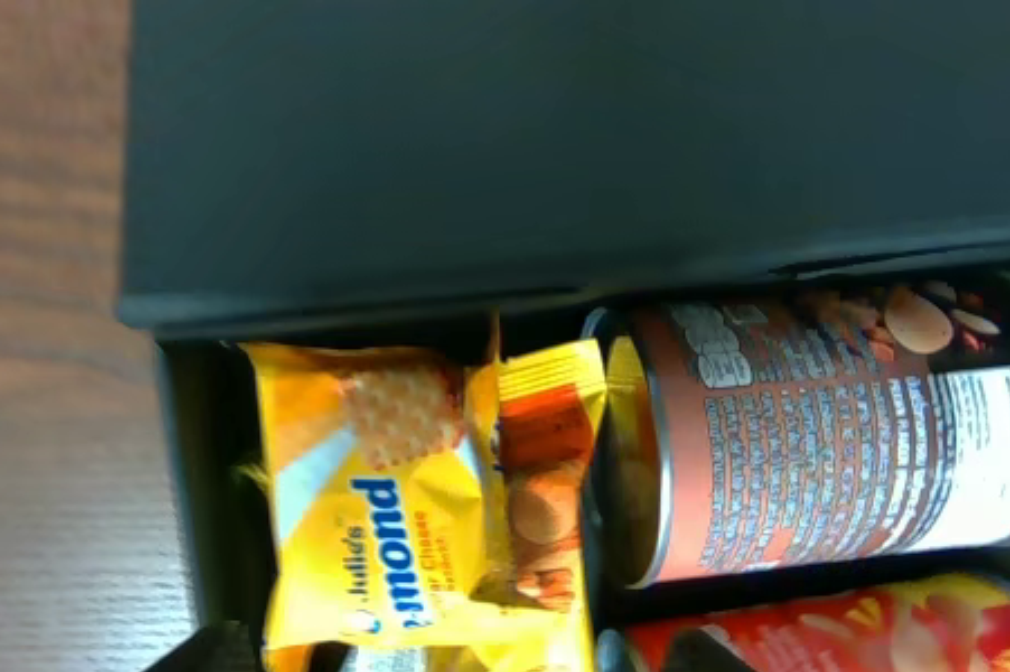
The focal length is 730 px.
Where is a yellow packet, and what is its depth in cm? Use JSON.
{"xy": [379, 415], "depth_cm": 13.9}
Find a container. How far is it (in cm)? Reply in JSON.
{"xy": [865, 417], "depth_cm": 14.7}
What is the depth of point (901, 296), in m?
0.16
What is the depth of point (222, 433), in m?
0.15
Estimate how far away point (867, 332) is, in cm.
15.3
